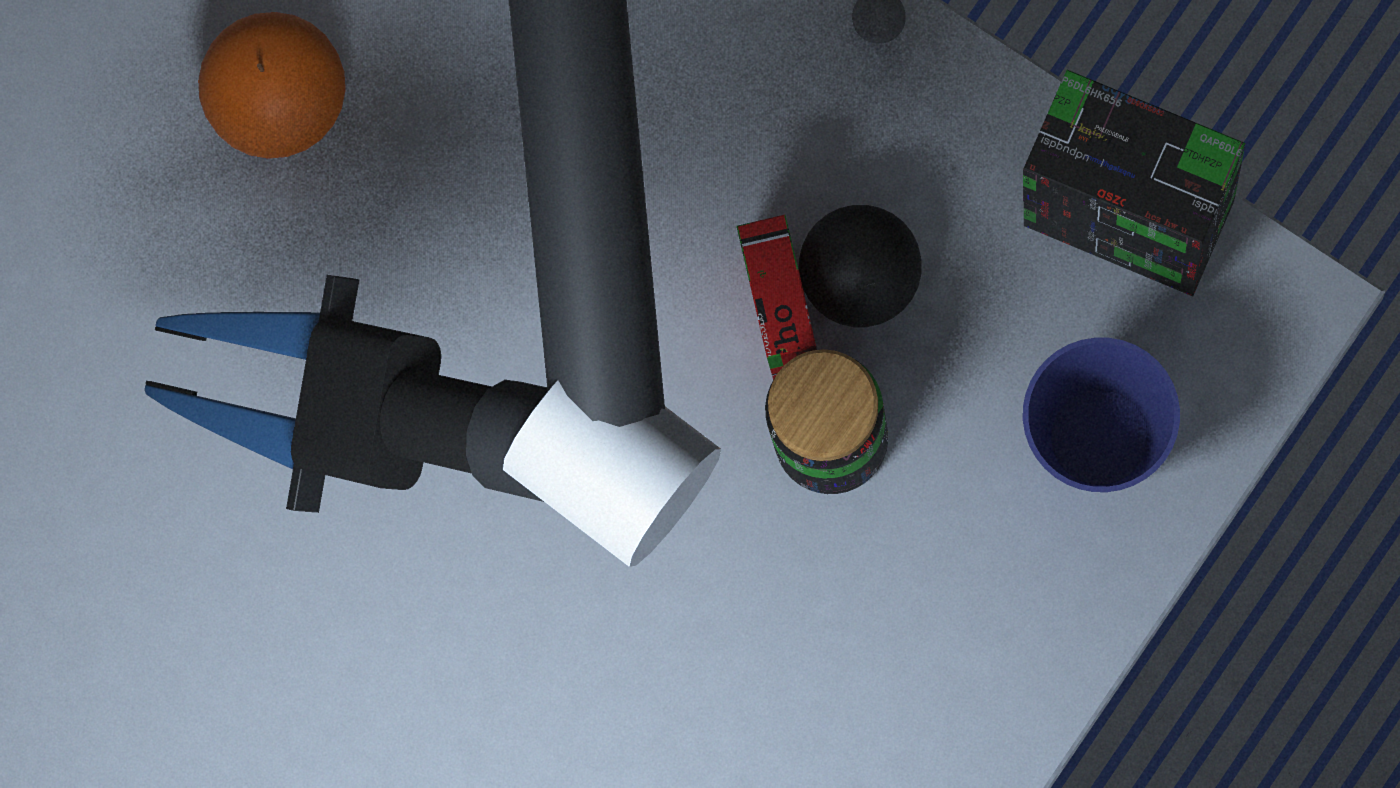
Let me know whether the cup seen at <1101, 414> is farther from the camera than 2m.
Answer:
yes
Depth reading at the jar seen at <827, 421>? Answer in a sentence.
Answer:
It's 2.69m away.
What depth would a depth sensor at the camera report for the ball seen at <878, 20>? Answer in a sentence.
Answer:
It's 2.82m away.
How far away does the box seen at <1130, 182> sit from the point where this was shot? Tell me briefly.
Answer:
About 2.67m.
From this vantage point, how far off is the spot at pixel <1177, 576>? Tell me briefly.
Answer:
2.78m, roughly.
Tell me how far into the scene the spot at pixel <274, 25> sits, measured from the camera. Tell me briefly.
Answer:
Maybe 2.80m.
